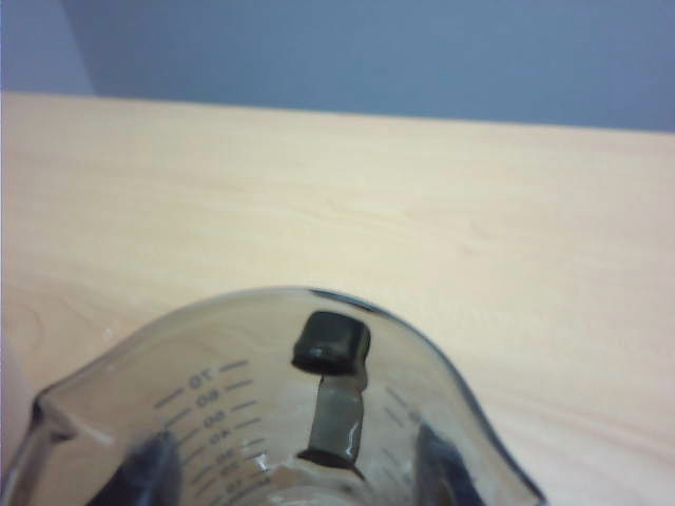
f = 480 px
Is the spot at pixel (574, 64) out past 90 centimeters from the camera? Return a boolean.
false

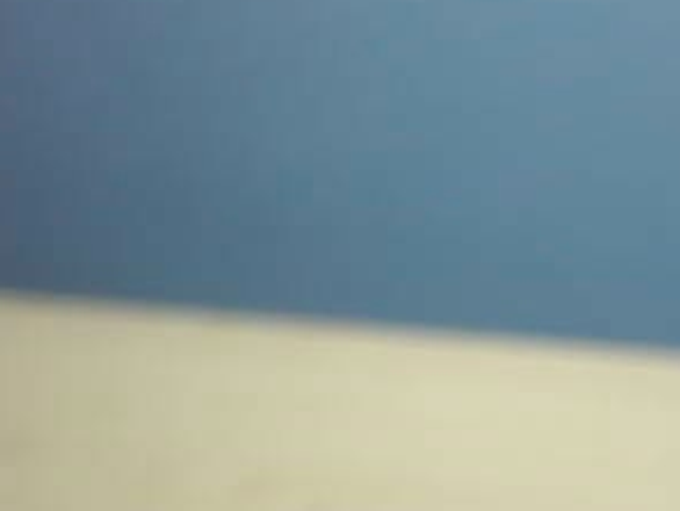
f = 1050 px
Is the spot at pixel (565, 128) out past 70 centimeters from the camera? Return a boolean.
true

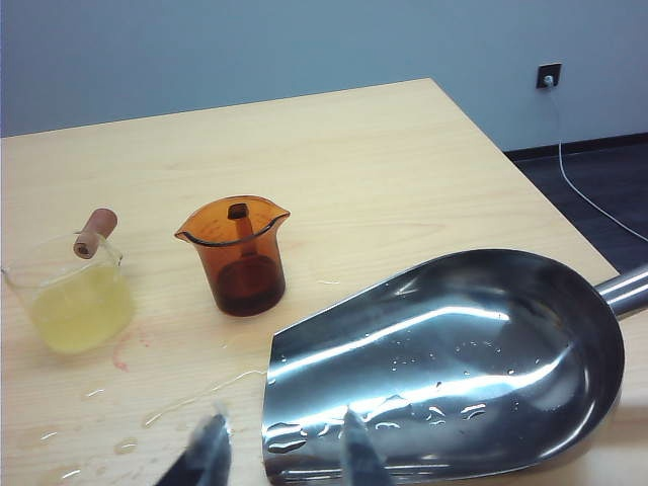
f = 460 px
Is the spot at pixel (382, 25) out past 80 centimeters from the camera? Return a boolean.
true

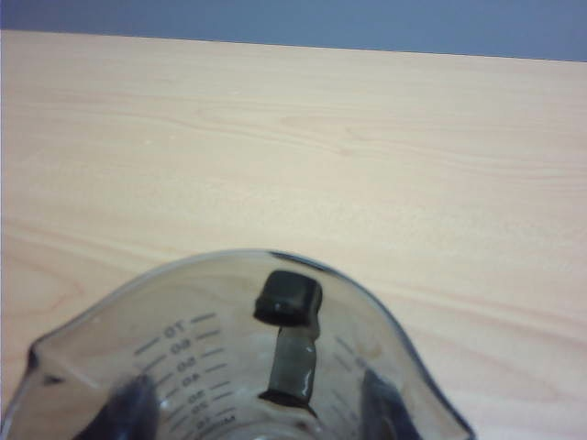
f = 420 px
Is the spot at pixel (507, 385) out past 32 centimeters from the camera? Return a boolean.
false

